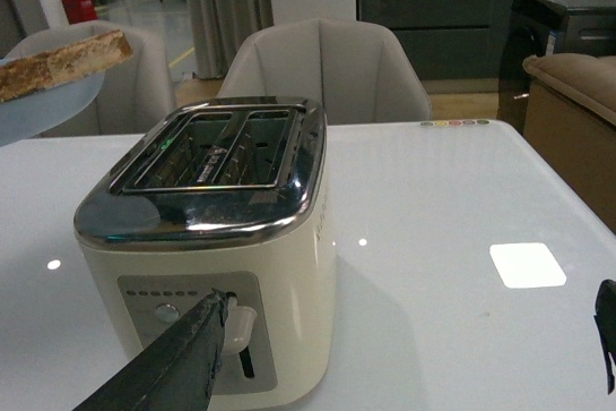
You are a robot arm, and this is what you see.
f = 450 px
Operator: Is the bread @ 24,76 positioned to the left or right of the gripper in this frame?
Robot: Left, as far as I can tell.
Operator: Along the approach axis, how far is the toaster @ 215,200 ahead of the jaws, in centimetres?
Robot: 16 centimetres ahead.
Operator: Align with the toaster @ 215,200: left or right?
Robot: It's left for the toaster @ 215,200.
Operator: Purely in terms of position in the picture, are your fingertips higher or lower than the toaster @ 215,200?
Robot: The fingertips are lower in the picture.
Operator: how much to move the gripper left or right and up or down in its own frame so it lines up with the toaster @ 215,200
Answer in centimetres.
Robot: Shift 10 centimetres to the left and 7 centimetres down.
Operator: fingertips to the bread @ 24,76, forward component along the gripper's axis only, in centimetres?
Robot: The bread @ 24,76: 21 centimetres.
